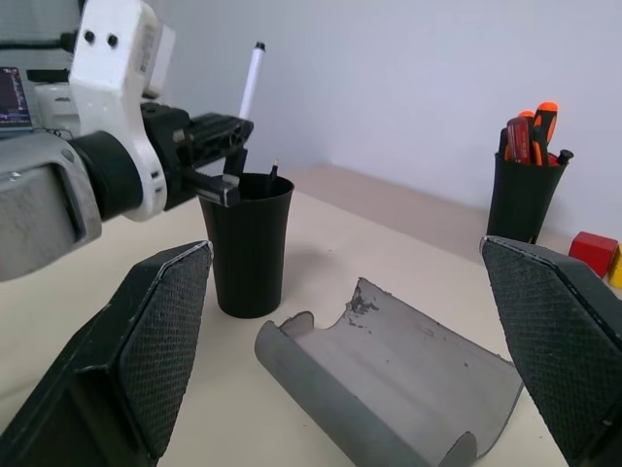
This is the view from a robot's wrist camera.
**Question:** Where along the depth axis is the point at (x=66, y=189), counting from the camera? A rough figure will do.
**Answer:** 7in, roughly.

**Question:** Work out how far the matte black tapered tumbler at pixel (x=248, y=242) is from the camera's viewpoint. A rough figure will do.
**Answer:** Roughly 12in from the viewpoint.

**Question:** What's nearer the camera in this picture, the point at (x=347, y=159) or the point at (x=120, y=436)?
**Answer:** The point at (x=120, y=436) is the nearer one.

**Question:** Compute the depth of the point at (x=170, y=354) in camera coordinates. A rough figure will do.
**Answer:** I'd estimate 3in.

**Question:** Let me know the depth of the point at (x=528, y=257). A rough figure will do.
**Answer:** About 3in.

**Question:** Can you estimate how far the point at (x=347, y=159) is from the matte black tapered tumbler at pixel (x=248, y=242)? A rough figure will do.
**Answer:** About 21in apart.

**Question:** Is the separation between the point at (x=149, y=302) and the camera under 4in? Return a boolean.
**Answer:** true

